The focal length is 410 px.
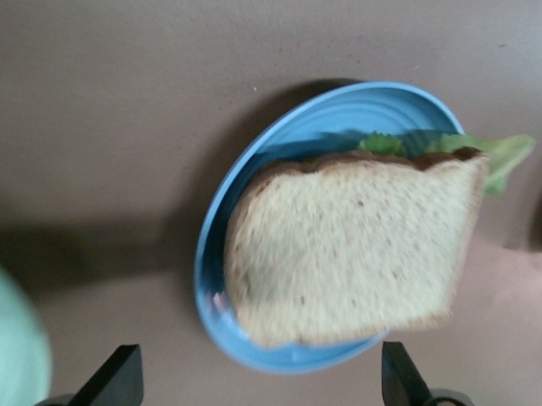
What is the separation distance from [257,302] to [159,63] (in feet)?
0.416

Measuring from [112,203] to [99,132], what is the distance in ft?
0.118

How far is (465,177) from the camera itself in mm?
211

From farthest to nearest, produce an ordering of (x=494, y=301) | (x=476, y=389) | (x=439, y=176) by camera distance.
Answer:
(x=476, y=389) → (x=494, y=301) → (x=439, y=176)

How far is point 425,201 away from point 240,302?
0.111 m

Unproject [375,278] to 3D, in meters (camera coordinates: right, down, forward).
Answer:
(0.057, 0.042, 0.221)

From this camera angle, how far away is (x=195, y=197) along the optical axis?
0.220 meters

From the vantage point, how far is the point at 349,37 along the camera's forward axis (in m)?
0.220

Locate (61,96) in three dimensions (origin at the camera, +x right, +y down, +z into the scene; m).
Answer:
(-0.088, -0.045, 0.173)

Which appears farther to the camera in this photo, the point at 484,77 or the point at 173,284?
the point at 484,77

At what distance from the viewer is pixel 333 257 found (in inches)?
8.40

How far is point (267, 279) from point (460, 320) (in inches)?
11.40

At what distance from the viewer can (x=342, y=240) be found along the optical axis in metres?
0.212

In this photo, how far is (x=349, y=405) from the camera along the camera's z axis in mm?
378

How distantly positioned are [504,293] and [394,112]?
29.9cm

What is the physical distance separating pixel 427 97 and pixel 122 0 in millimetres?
164

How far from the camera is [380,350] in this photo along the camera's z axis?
0.362 metres

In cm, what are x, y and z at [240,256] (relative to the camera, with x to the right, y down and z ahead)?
(-1.5, 2.7, 20.6)

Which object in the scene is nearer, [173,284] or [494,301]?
[173,284]

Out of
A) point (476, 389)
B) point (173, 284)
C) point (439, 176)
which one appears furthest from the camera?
point (476, 389)

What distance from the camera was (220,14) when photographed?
187 mm

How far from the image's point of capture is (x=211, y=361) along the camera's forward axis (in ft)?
0.906
